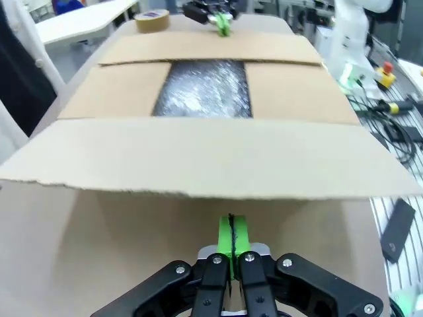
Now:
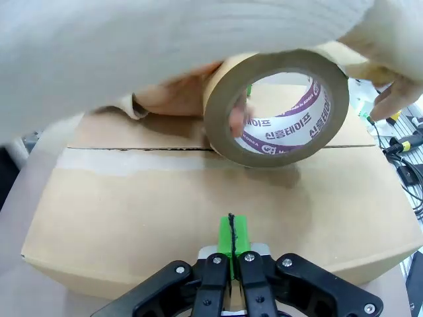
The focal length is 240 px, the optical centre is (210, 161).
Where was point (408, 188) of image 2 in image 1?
[393, 142]
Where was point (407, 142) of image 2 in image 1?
[395, 105]
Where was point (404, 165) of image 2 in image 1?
[391, 124]
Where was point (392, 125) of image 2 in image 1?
[385, 92]
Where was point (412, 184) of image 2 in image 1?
[397, 140]
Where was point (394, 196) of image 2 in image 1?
[329, 92]
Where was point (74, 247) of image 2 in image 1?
[97, 108]
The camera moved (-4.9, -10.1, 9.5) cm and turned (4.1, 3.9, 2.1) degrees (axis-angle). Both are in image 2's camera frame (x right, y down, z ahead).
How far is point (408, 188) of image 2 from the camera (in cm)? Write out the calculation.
Match in image 1: (393, 142)
Lens distortion: too large to triangulate
Depth by eye ~ 47.8 cm
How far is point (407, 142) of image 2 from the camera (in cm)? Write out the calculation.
Match in image 1: (395, 105)
Lens distortion: too large to triangulate
Depth by eye ~ 53.8 cm
